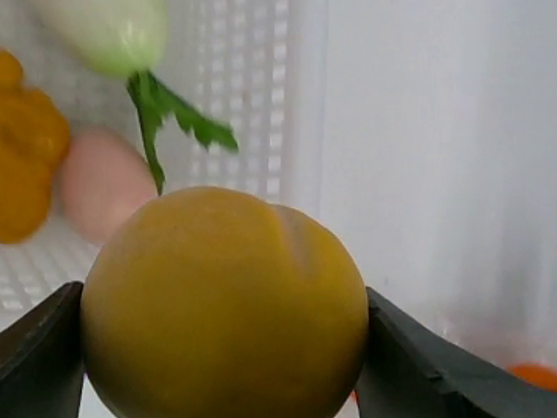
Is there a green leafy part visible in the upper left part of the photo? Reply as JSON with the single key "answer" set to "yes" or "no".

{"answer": "yes"}

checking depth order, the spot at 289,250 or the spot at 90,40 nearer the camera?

The spot at 289,250 is in front.

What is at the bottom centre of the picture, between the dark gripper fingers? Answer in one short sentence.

It is a rounded, yellow-orange object that looks like a piece of fruit or a vegetable.

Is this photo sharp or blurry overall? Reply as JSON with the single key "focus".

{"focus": "blurry"}

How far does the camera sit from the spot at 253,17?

About 0.293 metres.

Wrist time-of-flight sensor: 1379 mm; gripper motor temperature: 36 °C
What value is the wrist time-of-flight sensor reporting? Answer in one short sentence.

The wrist time-of-flight sensor is reporting 1379 mm.

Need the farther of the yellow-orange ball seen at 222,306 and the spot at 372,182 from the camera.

That would be the spot at 372,182.

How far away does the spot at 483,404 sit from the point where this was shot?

I'd say 0.078 metres.

